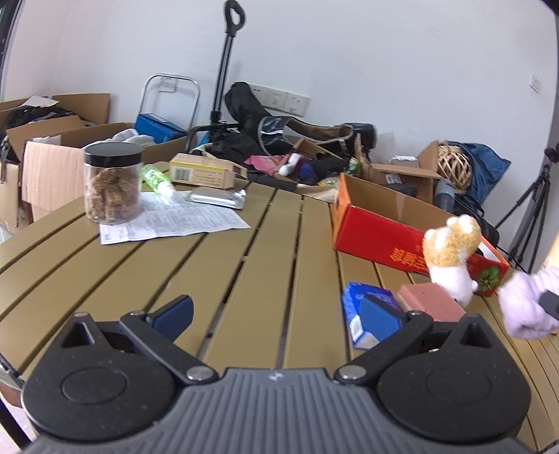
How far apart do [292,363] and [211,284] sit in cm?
11.5

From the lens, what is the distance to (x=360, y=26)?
2.646ft

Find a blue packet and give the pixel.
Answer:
(360, 314)

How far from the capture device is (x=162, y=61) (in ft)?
3.089

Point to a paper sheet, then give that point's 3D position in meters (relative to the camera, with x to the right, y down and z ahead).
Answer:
[168,224], at (-0.148, -0.012, 0.331)

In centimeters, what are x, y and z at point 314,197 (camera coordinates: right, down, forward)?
(8.7, -8.4, 60.4)

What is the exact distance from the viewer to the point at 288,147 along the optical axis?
91.5cm

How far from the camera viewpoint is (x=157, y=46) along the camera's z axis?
90.6cm

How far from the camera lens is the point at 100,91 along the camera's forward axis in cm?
99.9

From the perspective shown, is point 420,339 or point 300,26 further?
point 300,26

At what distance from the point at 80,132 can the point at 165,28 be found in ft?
2.080

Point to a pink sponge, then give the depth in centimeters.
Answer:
(430, 304), 24.7 centimeters

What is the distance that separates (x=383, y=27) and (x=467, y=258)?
1067mm

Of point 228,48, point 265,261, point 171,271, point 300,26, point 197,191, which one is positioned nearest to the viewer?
point 171,271

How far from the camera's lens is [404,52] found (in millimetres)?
826

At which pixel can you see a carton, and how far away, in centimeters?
(206, 173), 46.4 centimeters

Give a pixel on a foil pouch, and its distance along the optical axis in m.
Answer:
(217, 197), 0.427 m

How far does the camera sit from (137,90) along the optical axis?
1001 millimetres

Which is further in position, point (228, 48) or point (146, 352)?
point (228, 48)

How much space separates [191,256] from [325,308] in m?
0.159

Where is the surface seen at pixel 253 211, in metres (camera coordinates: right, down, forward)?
(-0.041, -0.037, 0.438)

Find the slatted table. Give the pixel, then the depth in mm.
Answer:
[210, 272], 268 mm

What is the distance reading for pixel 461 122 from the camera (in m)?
0.910
